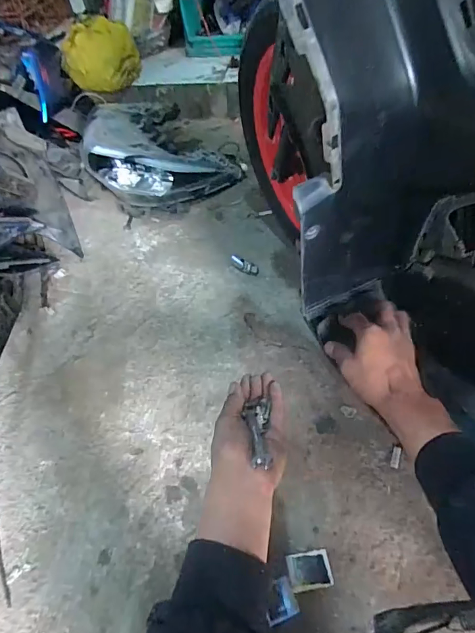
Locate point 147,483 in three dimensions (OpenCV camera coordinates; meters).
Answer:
(-0.148, 0.275, 0.681)

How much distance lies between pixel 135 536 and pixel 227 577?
0.40m

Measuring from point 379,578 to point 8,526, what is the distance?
0.57 m

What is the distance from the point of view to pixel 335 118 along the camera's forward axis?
10.39 inches

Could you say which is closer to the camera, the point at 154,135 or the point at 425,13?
the point at 425,13

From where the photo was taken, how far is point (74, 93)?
1421mm

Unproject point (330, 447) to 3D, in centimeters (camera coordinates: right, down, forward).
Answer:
(15.8, 22.1, 69.9)

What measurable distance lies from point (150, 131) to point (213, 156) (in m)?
0.18

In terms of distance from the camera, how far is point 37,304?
3.101 ft

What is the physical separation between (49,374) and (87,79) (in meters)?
1.01

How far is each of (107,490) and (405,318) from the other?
1.761 ft

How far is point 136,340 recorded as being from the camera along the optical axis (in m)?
0.86

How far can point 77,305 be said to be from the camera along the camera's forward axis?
0.94m

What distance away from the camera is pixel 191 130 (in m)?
1.41

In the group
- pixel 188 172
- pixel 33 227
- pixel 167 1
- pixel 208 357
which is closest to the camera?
pixel 208 357

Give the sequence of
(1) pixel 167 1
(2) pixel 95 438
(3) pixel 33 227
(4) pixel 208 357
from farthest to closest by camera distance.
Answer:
(1) pixel 167 1
(3) pixel 33 227
(4) pixel 208 357
(2) pixel 95 438

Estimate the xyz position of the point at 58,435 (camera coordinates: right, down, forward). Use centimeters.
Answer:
(-32.4, 21.6, 74.9)

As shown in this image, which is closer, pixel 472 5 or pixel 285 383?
pixel 472 5

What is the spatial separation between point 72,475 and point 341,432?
46.5cm

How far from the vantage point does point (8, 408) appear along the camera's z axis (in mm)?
792

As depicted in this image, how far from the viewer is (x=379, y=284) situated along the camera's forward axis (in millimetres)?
547

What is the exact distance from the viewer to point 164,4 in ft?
4.49
